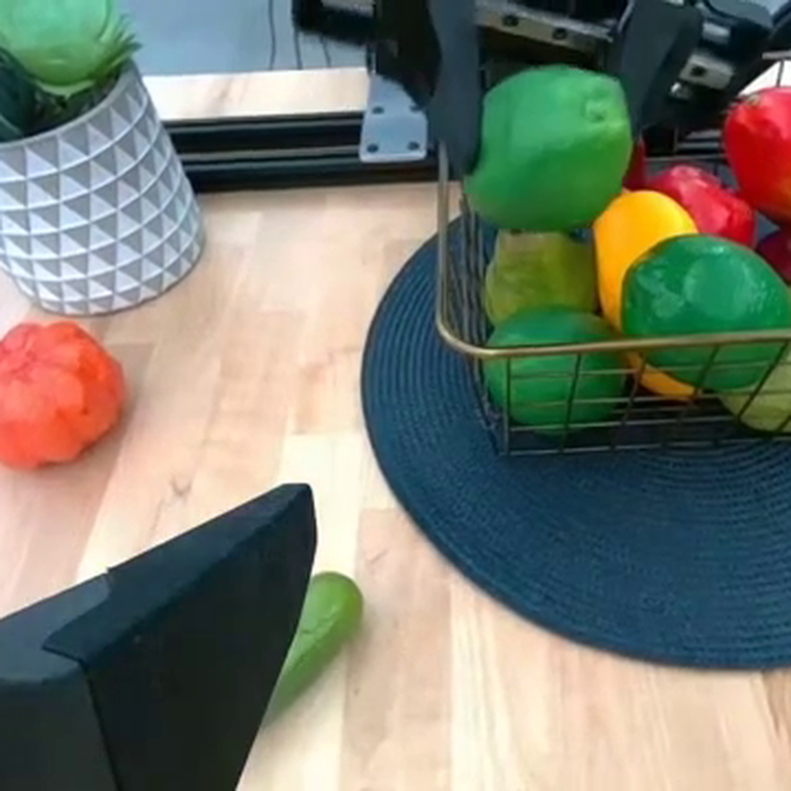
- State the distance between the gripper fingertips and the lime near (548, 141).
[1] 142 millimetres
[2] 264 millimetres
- [1]
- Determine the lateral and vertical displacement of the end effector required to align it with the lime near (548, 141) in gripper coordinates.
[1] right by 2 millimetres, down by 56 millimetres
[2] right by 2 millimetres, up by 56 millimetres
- [2]
